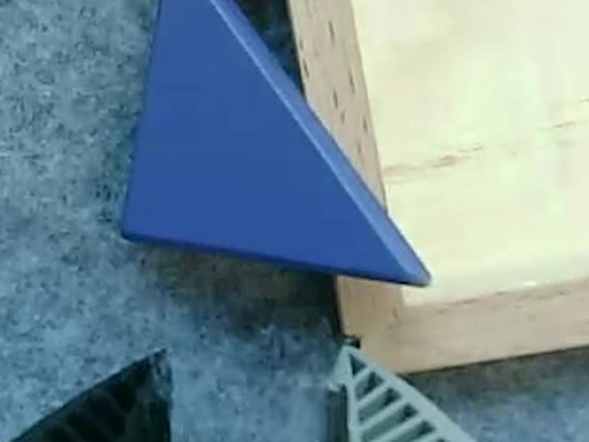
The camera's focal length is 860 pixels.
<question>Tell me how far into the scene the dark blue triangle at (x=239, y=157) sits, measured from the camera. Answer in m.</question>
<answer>0.122 meters.</answer>
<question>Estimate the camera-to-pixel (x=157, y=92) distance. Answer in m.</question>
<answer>0.127 meters.</answer>
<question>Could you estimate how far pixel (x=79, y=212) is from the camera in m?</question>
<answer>0.137 meters.</answer>
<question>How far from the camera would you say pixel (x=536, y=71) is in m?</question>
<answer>0.139 meters.</answer>
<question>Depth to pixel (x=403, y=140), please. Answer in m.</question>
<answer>0.137 meters.</answer>
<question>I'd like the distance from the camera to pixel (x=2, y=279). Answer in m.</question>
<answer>0.135 meters.</answer>
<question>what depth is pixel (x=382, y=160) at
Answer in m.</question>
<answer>0.137 meters.</answer>
